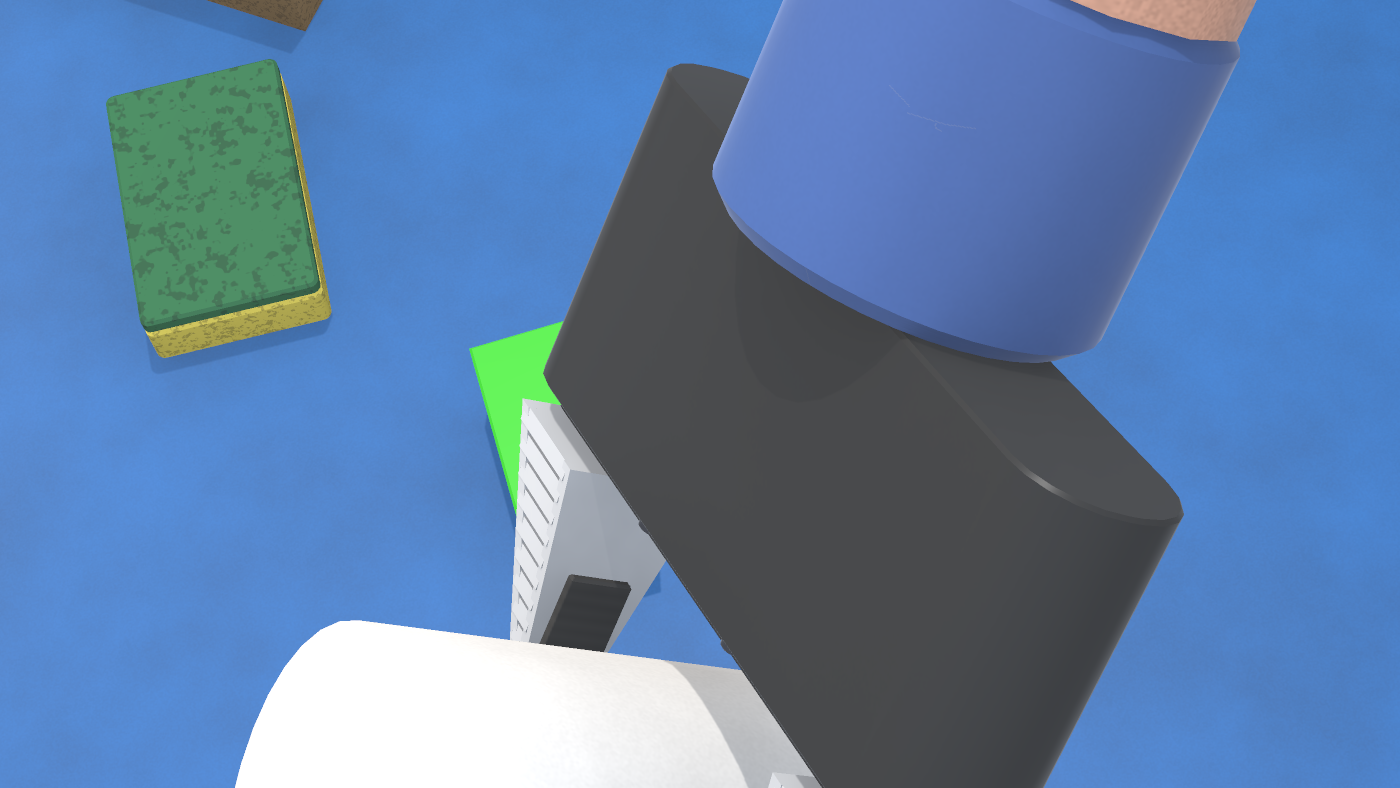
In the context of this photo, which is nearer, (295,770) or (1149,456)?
(295,770)

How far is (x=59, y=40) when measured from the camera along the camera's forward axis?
1.02 meters

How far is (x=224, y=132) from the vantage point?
0.97 metres

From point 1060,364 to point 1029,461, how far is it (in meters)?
0.54

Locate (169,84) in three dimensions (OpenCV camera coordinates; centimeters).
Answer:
(-17.4, -10.1, 98.0)

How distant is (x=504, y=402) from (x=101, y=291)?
0.16 metres

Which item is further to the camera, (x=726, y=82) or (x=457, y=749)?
(x=726, y=82)

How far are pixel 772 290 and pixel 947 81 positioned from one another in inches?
2.24

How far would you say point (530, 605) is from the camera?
0.51 metres

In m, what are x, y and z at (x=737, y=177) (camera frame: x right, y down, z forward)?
(0.005, -0.031, 0.429)

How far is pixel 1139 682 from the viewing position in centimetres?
88.4

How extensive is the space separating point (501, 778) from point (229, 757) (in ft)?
1.56

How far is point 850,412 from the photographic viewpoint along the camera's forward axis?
426 millimetres

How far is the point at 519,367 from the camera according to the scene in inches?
35.61

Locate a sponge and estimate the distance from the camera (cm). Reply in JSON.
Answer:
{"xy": [217, 209], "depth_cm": 95.7}

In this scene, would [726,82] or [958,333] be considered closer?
[958,333]

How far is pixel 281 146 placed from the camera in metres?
0.96

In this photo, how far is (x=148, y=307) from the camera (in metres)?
0.94
